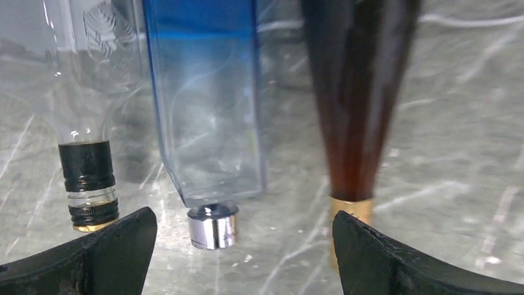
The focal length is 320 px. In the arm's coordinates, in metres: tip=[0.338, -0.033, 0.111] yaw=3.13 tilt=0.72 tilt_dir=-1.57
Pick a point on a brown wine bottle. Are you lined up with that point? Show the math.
Brown wine bottle: at (359, 31)
Going straight down, the gripper lands at: (250, 178)
Gap right in the image ≈ 0.060 m
Gap up in the image ≈ 0.093 m
Image right, in the arm's axes = (cos(yaw), sin(yaw)) = (cos(3.13), sin(3.13)) = (-1.000, 0.012)
Image up, in the arm's axes = (-sin(yaw), cos(yaw)) = (-0.012, -1.000)
Move = gap right · image right + gap up · image up = 0.060 · (-1.000, 0.012) + 0.093 · (-0.012, -1.000) = (-0.061, -0.092) m
New position = tip + move = (0.338, -0.033) + (-0.061, -0.092) = (0.277, -0.125) m
Length of the move = √((-0.061)² + (-0.092)²) = 0.110 m
Lined up (within 0.02 m)? 0.110 ≥ 0.02, so no
